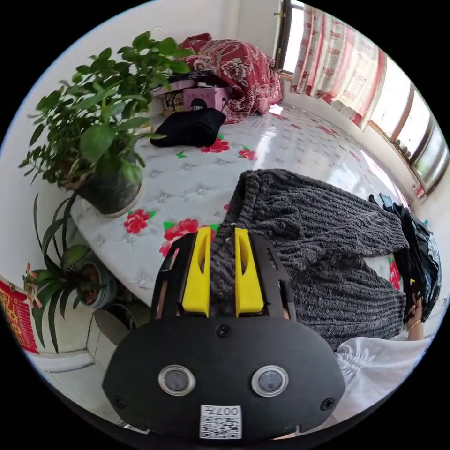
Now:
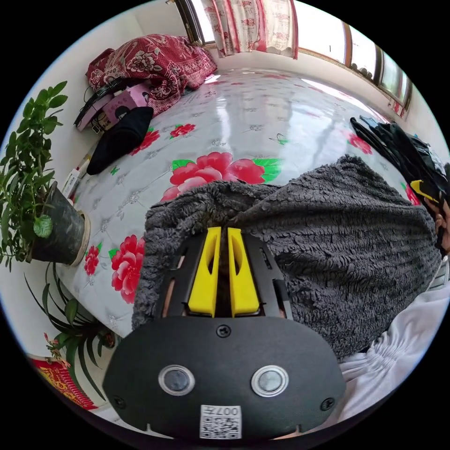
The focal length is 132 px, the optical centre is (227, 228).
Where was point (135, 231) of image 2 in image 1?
[197, 218]
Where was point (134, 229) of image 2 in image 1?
[197, 216]
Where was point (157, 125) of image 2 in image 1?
[227, 136]
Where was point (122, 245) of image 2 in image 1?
[180, 223]
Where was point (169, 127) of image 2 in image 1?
[238, 145]
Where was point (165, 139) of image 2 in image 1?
[234, 155]
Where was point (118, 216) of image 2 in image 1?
[181, 197]
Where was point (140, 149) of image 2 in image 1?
[210, 150]
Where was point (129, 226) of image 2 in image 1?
[192, 211]
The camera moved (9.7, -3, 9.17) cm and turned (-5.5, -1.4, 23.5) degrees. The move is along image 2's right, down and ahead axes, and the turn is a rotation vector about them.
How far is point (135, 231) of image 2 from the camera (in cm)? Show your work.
In image 1: (197, 218)
Lens distortion: too large to triangulate
Depth ≈ 20.4 cm
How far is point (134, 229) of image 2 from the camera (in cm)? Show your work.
In image 1: (197, 216)
Lens distortion: too large to triangulate
Depth ≈ 20.6 cm
